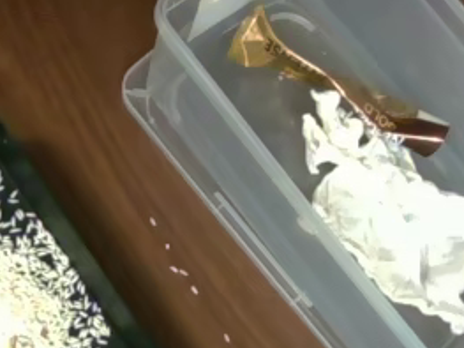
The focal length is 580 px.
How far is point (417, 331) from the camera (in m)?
0.415
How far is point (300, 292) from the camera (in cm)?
40.5
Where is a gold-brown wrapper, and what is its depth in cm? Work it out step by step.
Location: (260, 50)
Edge pixels: (240, 29), (434, 151)
Apparent size = √((434 - 240)² + (151 - 29)²) = 229 px
Actual size ≈ 17.0 cm
Distance from the camera = focal length · actual size / apparent size = 580 · 17.0 / 229 = 43.1 cm
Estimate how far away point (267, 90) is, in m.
0.438
